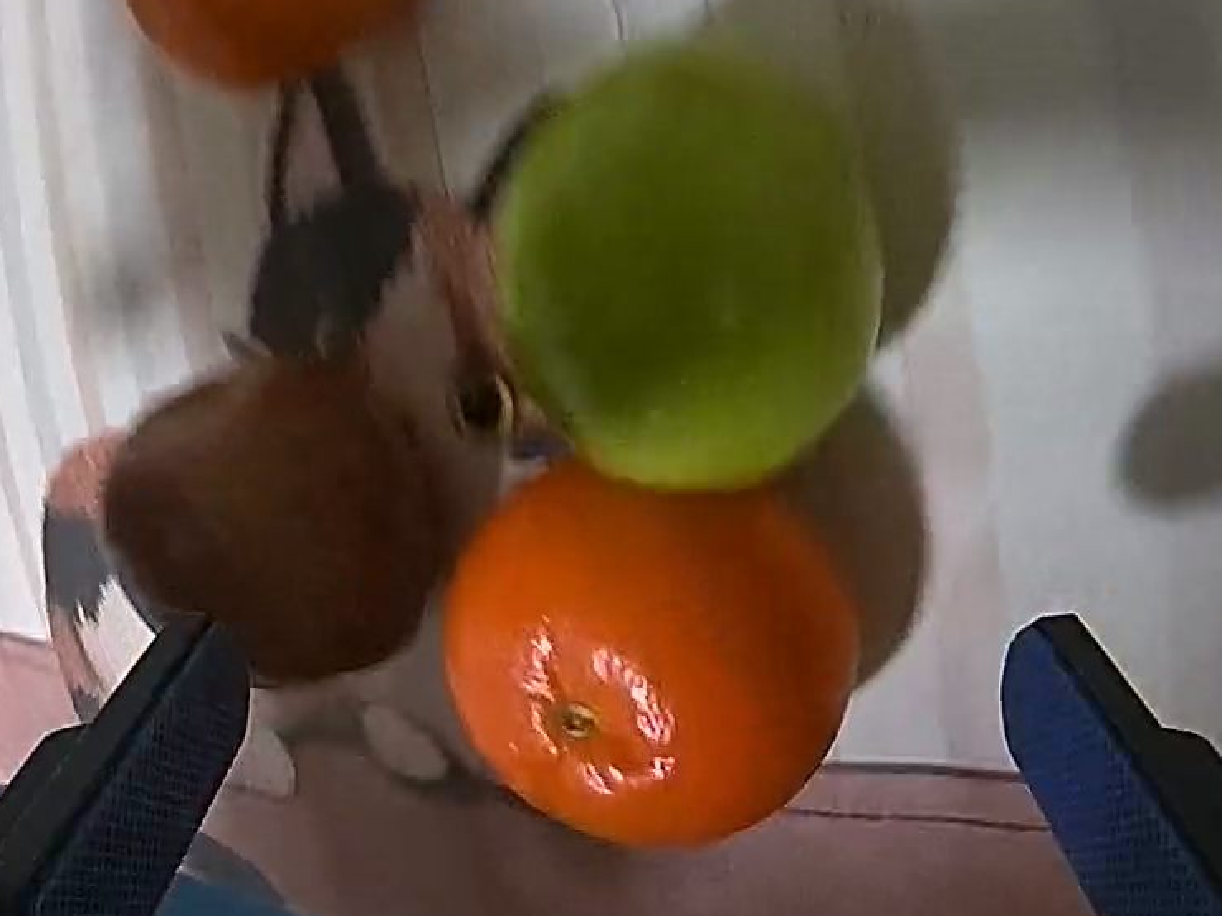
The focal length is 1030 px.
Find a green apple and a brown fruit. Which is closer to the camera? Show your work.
Green apple: at (687, 265), depth ≈ 12.2 cm
Brown fruit: at (296, 520), depth ≈ 16.9 cm
Depths: 12.2 < 16.9
Closer: green apple
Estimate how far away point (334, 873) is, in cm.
25.8
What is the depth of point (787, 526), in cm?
14.3
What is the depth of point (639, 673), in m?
0.134
